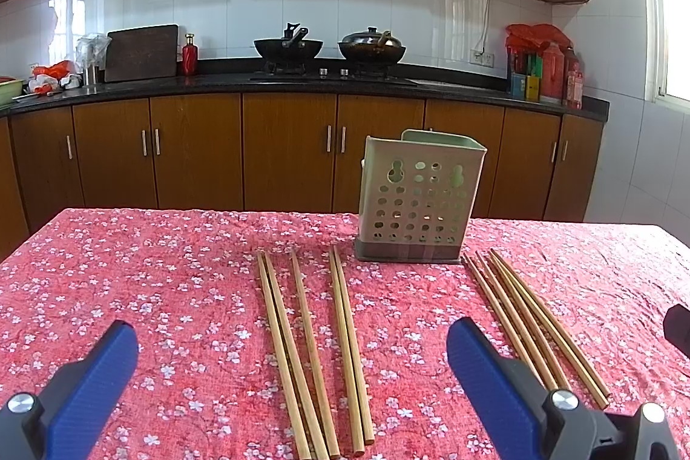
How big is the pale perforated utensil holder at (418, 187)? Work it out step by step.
Actual size: about 15.1 cm
Edges: (415, 261), (426, 131)
Size in the image = sqrt((426 - 415)^2 + (261 - 131)^2) = 130 px
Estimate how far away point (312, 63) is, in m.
1.57
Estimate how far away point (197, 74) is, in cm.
177.7
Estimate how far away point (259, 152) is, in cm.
146.2
